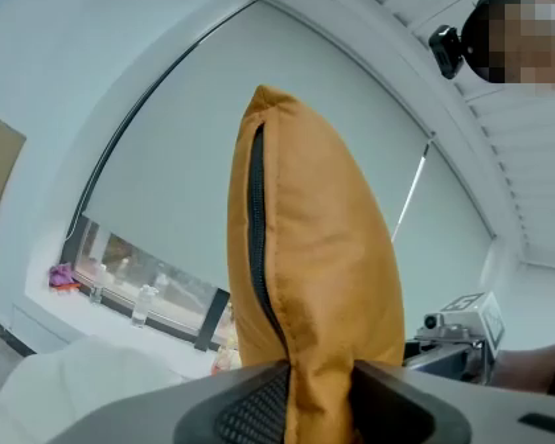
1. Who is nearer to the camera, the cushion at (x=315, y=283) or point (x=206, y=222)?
The cushion at (x=315, y=283)
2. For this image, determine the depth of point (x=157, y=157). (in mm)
Roughly 1022 mm
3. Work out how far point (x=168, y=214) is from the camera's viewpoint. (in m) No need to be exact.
Roughly 1.01 m
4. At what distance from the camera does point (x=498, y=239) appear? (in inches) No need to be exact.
Roughly 64 in
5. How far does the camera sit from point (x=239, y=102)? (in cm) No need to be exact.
Roughly 112 cm
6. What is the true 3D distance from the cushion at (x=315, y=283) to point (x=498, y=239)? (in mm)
Roughly 3202 mm
